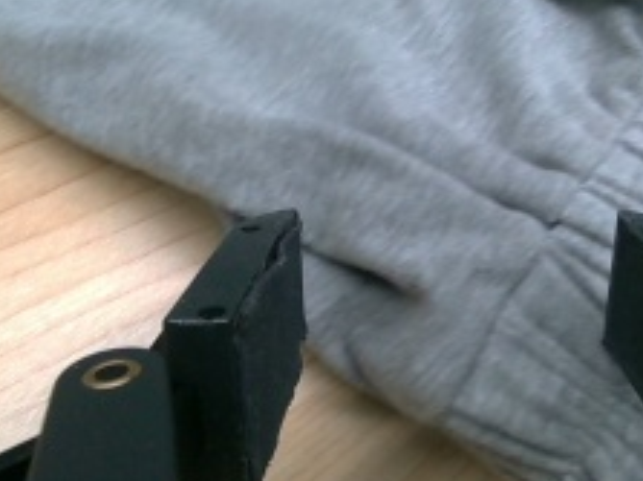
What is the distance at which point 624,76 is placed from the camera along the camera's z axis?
161 mm

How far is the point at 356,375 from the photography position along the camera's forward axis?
11.8 cm

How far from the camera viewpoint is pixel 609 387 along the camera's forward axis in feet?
0.33

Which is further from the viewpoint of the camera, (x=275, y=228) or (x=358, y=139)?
(x=358, y=139)

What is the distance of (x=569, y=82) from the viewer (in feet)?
0.52

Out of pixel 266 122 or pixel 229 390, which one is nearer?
pixel 229 390

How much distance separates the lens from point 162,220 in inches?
5.77

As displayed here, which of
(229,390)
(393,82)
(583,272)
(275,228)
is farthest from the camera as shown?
(393,82)

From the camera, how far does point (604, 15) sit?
173 mm

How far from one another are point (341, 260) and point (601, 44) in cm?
10.6

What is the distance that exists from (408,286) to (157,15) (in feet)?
0.30

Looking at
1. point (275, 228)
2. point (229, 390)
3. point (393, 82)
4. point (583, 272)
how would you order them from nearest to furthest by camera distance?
point (229, 390), point (275, 228), point (583, 272), point (393, 82)

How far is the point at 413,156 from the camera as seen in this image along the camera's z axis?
0.435 feet

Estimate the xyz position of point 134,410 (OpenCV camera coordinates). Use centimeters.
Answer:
(-1.8, 1.7, 6.4)

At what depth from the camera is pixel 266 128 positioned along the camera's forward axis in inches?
5.20

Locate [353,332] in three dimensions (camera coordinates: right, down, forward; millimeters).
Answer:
(6, 17, 114)

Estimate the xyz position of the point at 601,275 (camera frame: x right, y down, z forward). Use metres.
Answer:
(0.054, 0.007, 0.117)

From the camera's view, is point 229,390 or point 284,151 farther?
point 284,151

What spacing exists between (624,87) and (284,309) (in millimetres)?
122

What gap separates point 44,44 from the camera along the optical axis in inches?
5.80

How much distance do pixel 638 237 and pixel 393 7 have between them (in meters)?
0.11

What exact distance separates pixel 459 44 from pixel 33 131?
10.8 cm
